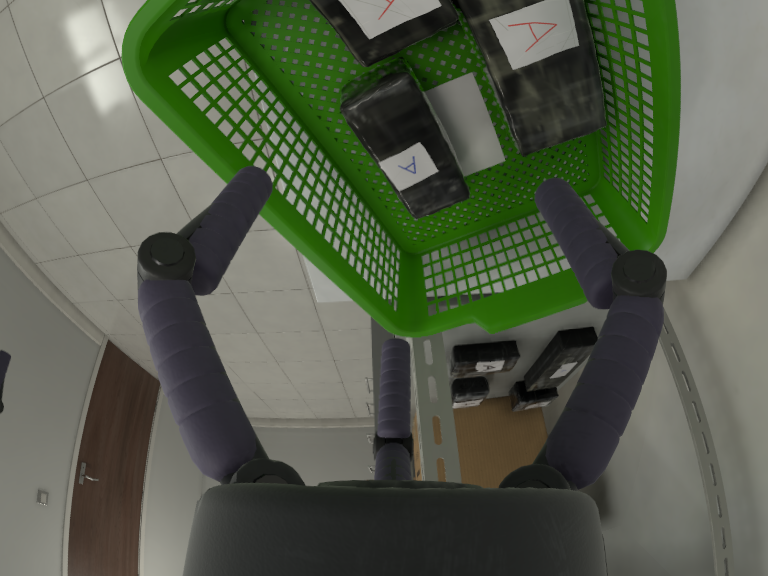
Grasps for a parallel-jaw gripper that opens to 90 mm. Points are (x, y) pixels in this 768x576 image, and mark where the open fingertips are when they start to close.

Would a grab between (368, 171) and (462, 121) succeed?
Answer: Yes

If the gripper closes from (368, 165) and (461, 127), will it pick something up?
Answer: Yes

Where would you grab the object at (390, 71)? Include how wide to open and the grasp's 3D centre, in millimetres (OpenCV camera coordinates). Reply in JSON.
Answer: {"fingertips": [[365, 156], [452, 116]], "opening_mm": 72, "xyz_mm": [18, -112, 241]}

